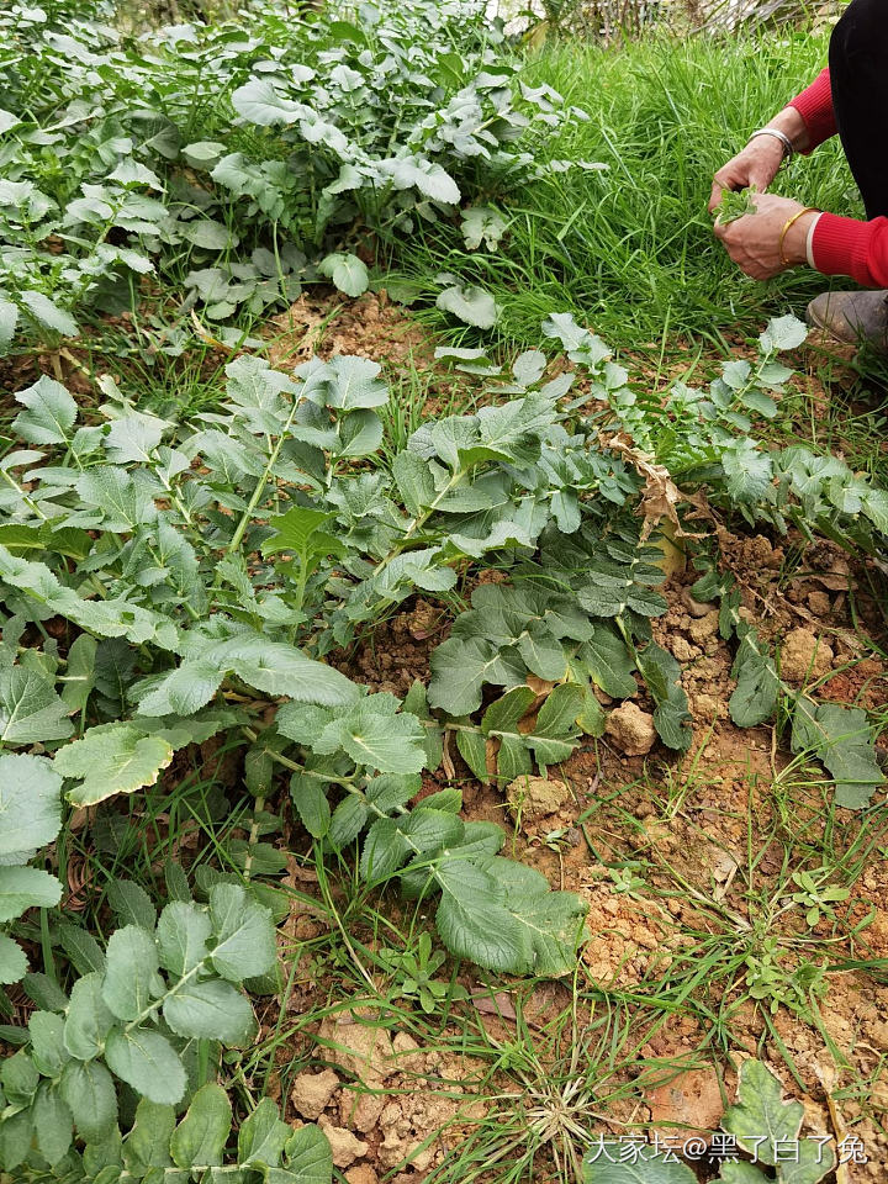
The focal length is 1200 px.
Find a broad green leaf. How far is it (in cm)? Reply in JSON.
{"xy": [543, 916], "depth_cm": 86.6}
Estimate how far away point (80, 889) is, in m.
0.896
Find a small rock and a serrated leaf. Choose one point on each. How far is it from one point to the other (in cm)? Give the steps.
Small rock: pixel (688, 1103), depth ≈ 83.5 cm
Serrated leaf: pixel (112, 762), depth ≈ 78.8 cm
Offset across the image ≈ 46.0 cm
Depth offset = 83.5 − 78.8 = 4.7 cm
Distance = √(offset across the image² + depth offset²) = √(46.0² + 4.7²) = 46.2 cm
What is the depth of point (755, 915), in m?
0.912
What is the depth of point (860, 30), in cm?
115.2
